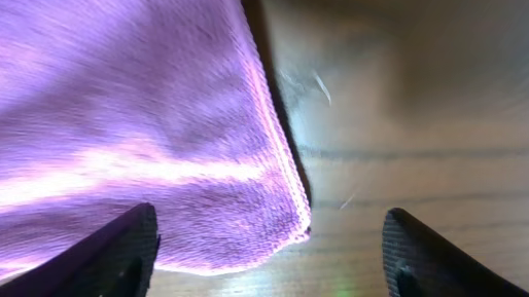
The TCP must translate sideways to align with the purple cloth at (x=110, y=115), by 2.2 inches to the left.
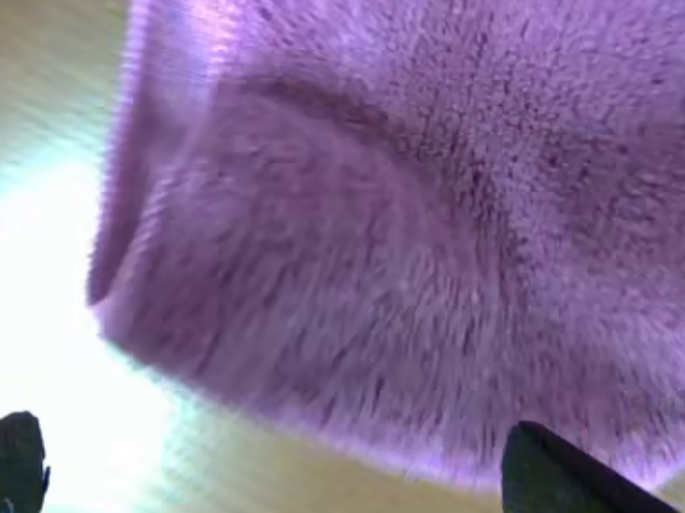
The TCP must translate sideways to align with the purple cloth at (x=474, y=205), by 1.8 inches to the right.
